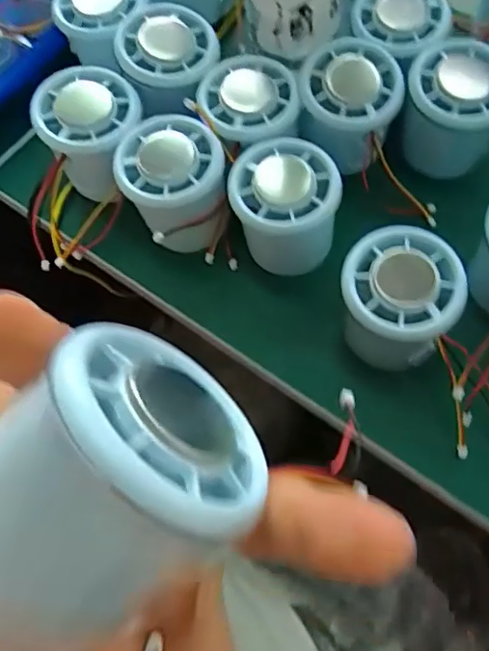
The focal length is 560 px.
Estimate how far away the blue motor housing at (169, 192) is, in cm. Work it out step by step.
Endpoints: (173, 114), (173, 252)
True size ≈ 7.6 cm
Size in pixels = 252 - 114 = 138 px
Depth = focal length × true size / size in pixels = 560 × 7.6 / 138 = 30.8 cm
